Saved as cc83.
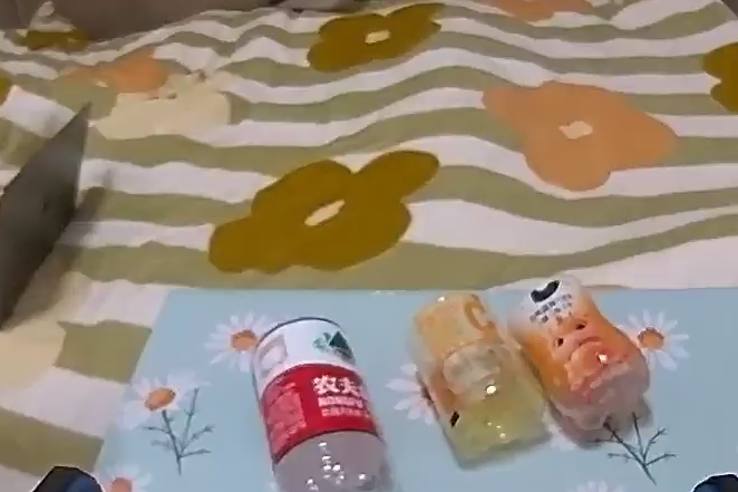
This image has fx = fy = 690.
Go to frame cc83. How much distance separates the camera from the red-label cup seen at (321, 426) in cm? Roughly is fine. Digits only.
35
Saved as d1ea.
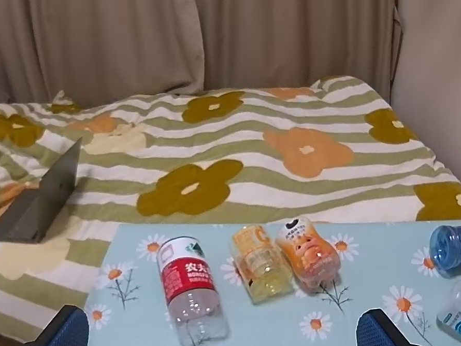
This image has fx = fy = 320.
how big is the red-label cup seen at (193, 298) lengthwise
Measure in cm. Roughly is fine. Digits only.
14
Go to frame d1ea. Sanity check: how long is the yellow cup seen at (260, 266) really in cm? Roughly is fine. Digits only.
10
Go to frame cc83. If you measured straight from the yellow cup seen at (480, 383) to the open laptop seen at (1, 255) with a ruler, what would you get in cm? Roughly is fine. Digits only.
64
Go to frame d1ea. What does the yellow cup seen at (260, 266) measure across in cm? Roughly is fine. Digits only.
6
